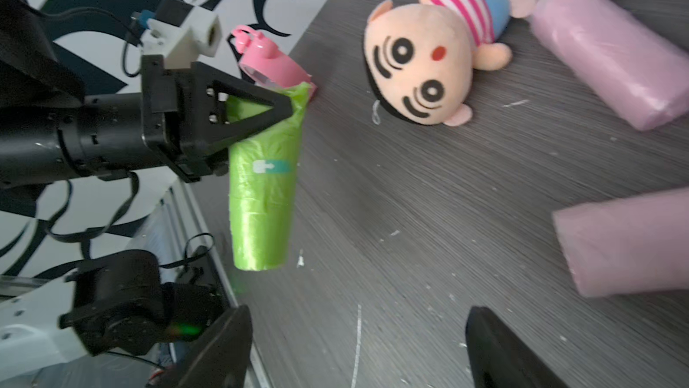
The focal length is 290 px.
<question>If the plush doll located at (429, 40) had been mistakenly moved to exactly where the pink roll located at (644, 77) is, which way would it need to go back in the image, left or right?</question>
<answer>Left.</answer>
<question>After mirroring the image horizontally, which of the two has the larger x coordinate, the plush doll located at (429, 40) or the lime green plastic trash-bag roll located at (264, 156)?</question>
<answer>The lime green plastic trash-bag roll.</answer>
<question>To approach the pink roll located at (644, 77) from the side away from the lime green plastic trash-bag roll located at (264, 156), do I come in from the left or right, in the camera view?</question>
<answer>Right.</answer>
